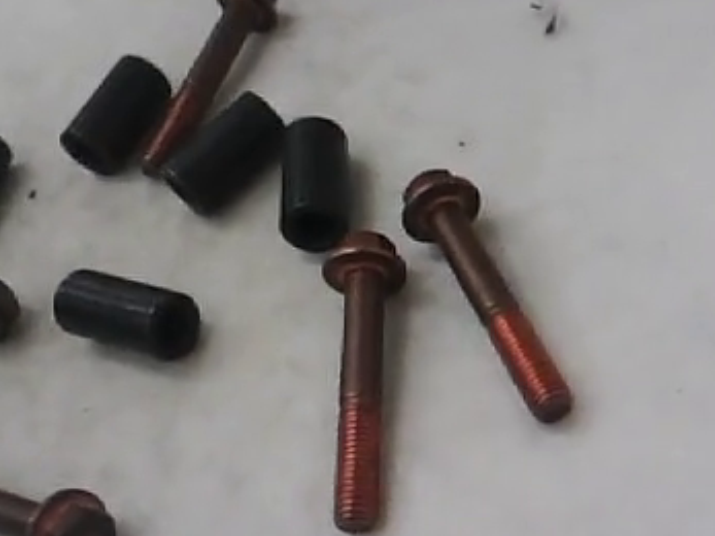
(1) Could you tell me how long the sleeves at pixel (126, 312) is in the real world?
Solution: 3.8 centimetres.
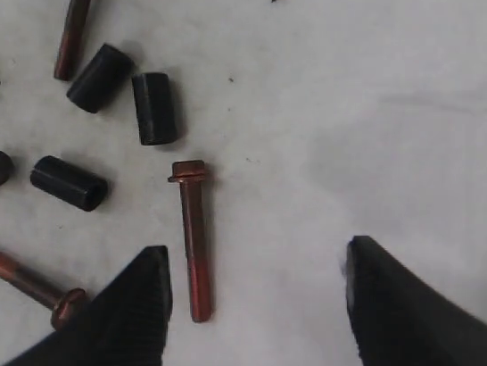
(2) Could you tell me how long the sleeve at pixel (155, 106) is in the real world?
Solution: 3.6 centimetres.
